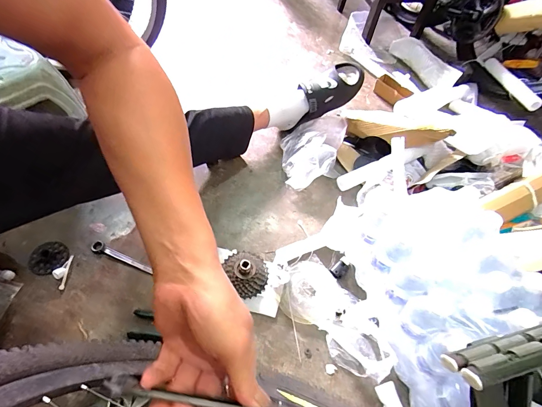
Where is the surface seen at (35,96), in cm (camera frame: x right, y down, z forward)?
(-53.7, -24.4, 70.1)

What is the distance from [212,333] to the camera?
244 millimetres

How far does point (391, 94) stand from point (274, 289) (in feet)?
2.653

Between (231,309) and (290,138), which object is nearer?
(231,309)

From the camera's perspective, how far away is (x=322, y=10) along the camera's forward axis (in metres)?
1.447

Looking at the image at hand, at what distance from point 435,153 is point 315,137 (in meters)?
0.340

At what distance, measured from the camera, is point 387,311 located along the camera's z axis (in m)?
0.635

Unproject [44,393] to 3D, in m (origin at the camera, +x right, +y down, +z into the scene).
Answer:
(-0.238, 0.199, 0.322)

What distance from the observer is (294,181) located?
2.653ft

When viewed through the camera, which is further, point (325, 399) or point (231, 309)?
point (325, 399)

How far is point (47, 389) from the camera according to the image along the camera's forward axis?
12.91 inches

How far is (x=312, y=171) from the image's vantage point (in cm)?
80.0

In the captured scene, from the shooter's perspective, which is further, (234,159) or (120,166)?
(234,159)

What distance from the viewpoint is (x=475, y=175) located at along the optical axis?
2.759 feet

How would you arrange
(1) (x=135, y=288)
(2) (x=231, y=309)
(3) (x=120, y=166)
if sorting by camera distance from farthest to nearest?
(1) (x=135, y=288), (3) (x=120, y=166), (2) (x=231, y=309)

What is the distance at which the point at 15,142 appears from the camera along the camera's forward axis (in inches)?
17.24

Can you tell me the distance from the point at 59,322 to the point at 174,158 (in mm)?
523

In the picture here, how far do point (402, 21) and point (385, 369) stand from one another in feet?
5.157

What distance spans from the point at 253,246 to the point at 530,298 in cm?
52.5

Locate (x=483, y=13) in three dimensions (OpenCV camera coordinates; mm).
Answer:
(788, -702, 1137)

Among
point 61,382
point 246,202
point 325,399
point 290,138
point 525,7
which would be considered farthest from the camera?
point 525,7

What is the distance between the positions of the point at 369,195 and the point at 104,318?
68.3 centimetres

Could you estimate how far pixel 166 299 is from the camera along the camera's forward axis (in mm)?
260
